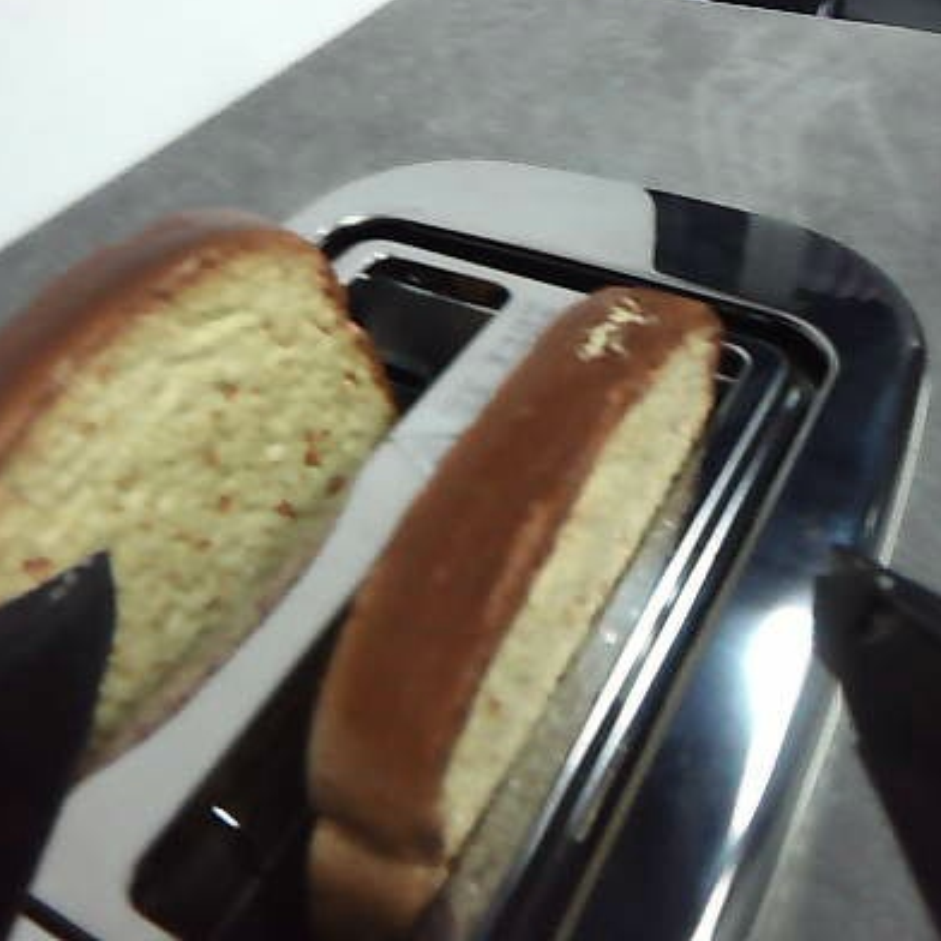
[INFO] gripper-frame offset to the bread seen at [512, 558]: right by 0.5 cm / up by 0.3 cm / forward by 0.1 cm
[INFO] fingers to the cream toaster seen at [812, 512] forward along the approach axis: 4.8 cm
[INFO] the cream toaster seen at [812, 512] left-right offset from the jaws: right by 5.8 cm
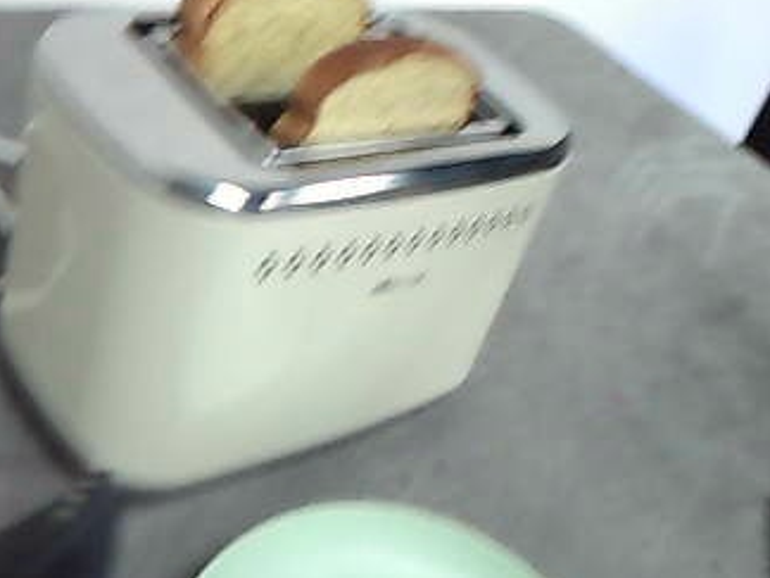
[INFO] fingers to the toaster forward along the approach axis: 30.2 cm
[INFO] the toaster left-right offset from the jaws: left by 7.5 cm
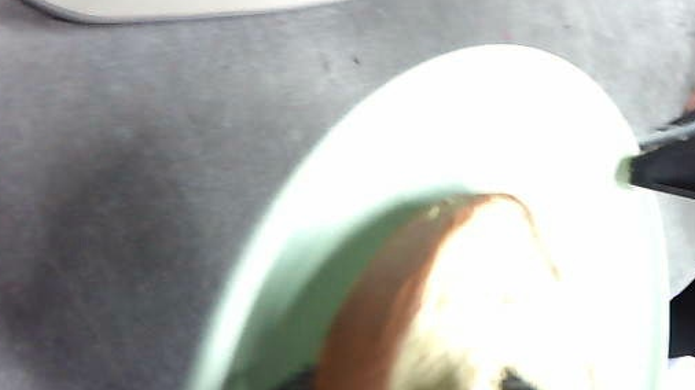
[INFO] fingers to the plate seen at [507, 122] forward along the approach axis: 6.1 cm
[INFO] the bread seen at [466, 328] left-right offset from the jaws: right by 1.2 cm
